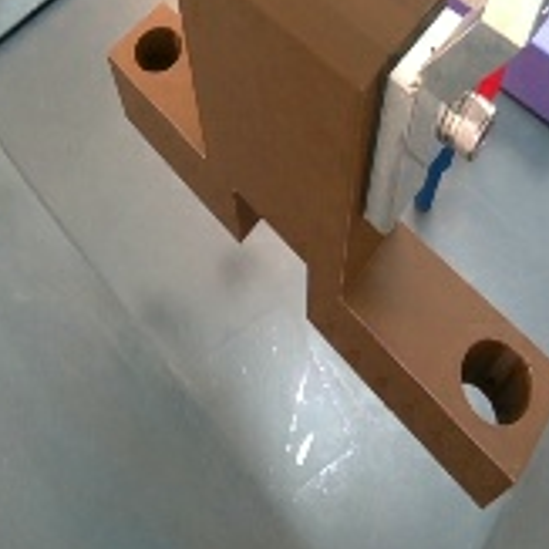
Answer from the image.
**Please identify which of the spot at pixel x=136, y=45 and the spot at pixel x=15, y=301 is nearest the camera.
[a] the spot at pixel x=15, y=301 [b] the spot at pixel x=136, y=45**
[b]

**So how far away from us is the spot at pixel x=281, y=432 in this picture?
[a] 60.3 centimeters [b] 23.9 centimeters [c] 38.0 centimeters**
[c]

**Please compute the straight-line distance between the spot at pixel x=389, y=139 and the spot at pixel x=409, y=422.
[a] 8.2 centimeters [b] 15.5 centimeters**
[a]

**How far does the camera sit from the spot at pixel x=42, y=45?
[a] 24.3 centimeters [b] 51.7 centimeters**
[b]

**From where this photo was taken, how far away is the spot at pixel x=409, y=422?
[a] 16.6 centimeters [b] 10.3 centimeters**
[a]

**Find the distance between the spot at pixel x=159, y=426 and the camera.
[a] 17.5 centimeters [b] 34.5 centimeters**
[b]

